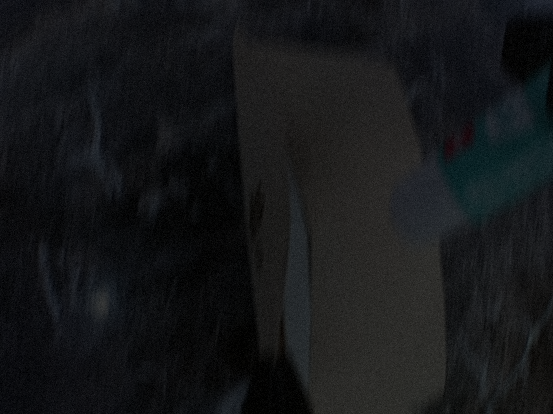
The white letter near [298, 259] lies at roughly 0.135 meters from the camera.
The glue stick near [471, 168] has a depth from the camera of 0.058 meters.
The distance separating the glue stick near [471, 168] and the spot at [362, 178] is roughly 0.094 meters.
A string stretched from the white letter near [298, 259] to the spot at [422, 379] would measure 0.108 meters.
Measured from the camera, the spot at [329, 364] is 0.130 meters away.
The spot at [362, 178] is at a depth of 0.152 meters.
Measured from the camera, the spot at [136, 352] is 0.119 meters away.
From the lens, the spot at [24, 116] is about 0.130 meters away.
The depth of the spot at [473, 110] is 0.183 meters.
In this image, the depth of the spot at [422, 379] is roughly 0.137 meters.
